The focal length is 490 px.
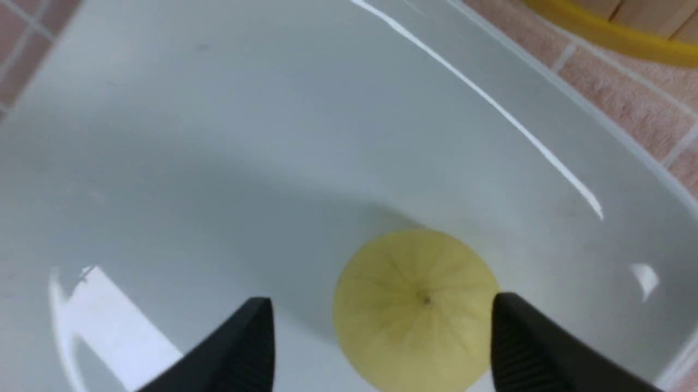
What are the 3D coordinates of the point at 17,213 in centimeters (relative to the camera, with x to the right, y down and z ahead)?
(-14.8, 0.4, 21.4)

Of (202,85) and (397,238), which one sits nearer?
(397,238)

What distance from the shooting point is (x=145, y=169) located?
207mm

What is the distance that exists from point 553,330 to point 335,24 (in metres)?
0.139

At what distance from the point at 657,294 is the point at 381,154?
0.344 ft

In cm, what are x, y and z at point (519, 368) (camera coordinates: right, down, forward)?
(3.2, 3.3, 9.9)

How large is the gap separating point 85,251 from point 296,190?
0.318ft

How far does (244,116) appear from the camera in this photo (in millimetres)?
198

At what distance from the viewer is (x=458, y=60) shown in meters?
0.175

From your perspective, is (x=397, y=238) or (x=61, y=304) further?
(x=61, y=304)

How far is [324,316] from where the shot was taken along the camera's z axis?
0.626ft

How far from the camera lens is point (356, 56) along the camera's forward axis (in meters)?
0.187

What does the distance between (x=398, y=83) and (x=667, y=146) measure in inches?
3.76

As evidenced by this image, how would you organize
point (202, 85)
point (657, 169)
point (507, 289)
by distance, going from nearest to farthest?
point (657, 169) < point (507, 289) < point (202, 85)

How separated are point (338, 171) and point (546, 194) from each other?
7.6 cm

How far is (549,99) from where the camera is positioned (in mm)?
162

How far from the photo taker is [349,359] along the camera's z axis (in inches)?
6.22

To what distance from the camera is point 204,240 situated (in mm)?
202

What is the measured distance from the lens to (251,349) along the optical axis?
98 millimetres

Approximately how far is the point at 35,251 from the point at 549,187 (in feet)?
0.695

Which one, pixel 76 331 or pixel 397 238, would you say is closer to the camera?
pixel 397 238

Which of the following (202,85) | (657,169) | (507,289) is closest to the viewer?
(657,169)

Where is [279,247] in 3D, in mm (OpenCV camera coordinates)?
(-32, 17, 195)
